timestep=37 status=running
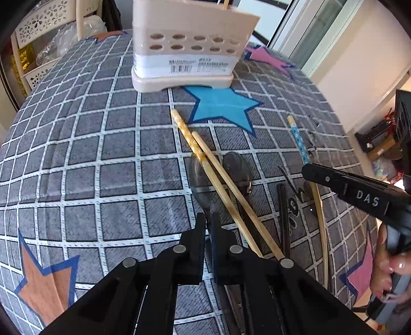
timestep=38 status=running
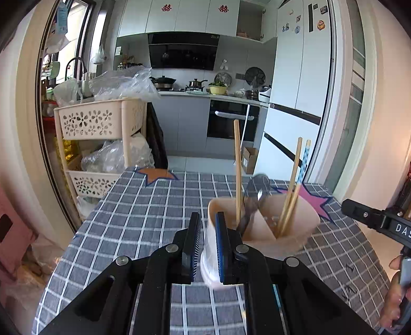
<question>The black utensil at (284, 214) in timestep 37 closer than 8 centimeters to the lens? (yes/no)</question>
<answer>no</answer>
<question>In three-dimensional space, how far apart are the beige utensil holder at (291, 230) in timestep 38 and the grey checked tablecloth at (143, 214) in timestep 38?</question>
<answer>Approximately 30.4 centimeters.</answer>
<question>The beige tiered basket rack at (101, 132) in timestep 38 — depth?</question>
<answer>Estimated at 51.2 centimeters.</answer>
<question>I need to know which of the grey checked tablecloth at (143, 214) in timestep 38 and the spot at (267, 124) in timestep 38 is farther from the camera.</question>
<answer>The spot at (267, 124) in timestep 38 is further away.</answer>
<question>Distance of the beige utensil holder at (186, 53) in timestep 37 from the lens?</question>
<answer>The beige utensil holder at (186, 53) in timestep 37 sits about 16.4 centimeters away.</answer>
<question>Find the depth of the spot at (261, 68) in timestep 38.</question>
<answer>201.5 centimeters, roughly.</answer>
